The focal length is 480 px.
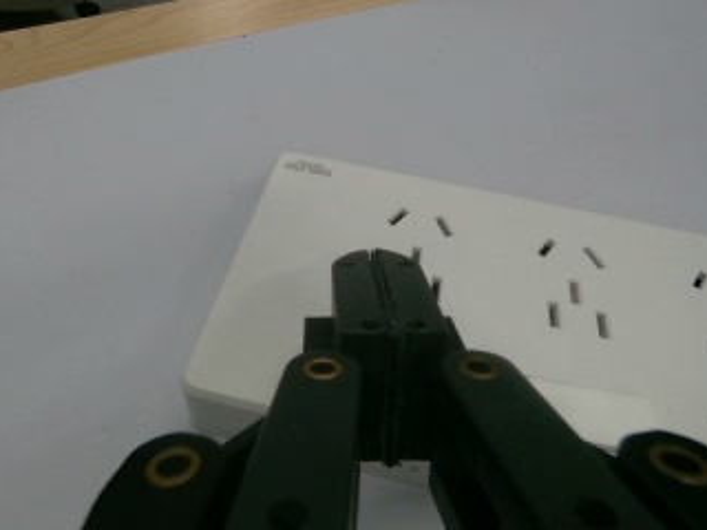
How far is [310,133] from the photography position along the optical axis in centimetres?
20.3

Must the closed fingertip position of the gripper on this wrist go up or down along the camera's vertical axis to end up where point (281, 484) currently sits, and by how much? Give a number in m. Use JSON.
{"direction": "down", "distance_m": 0.016}

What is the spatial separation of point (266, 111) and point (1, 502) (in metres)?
0.166

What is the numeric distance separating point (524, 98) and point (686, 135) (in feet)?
0.246

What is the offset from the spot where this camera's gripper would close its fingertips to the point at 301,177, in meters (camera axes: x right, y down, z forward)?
(-0.019, -0.035, 0.036)

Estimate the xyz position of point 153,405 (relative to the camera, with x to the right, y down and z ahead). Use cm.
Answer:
(-5.4, 3.8, 12.6)

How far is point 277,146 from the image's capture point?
0.195 metres

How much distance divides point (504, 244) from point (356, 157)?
0.258 feet

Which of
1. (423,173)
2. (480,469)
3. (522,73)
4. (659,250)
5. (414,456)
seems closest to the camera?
(480,469)

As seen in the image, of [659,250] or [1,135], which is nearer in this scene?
[659,250]

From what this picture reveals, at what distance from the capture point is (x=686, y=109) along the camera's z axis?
0.247m

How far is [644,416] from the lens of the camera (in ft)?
0.375

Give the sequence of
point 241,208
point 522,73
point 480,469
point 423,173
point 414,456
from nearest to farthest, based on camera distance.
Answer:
point 480,469, point 414,456, point 241,208, point 423,173, point 522,73

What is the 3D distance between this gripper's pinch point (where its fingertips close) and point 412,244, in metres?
0.031

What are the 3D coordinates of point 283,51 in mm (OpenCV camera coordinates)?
(-35, -108, 240)

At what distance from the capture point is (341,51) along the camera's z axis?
0.246 meters

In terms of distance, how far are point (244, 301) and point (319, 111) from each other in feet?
0.398

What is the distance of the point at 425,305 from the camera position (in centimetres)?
8.6

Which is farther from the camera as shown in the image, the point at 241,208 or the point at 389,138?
the point at 389,138

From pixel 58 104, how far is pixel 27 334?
4.50 inches

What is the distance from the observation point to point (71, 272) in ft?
0.484

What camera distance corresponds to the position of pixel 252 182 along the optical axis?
0.182 meters

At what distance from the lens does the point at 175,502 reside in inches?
2.05

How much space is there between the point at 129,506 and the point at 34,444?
0.088 metres

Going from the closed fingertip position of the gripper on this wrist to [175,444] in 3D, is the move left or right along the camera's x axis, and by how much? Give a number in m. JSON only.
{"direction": "left", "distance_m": 0.025}

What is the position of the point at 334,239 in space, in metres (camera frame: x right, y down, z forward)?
(-0.006, -0.007, 0.136)

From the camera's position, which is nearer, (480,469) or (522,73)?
(480,469)
